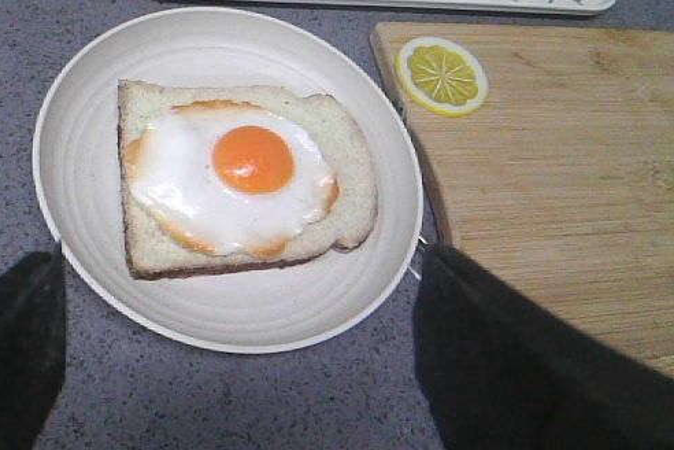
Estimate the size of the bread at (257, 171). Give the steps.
True size ≈ 13.4 cm
Opposite edges: (121, 181), (371, 163)
Apparent size = sqrt((371 - 121)^2 + (181 - 163)^2) = 251 px
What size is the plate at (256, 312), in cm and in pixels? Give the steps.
True size ≈ 19.5 cm
Opposite edges: (42, 105), (411, 253)
Apparent size = sqrt((411 - 42)^2 + (253 - 105)^2) = 398 px
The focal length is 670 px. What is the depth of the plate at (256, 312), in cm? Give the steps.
Distance = focal length * true size / apparent size = 670 * 19.5 / 398 = 32.8 cm
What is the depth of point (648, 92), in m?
0.447
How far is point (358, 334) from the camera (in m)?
0.326
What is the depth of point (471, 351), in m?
0.092
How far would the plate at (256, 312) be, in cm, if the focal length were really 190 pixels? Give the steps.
Distance = focal length * true size / apparent size = 190 * 19.5 / 398 = 9.3 cm
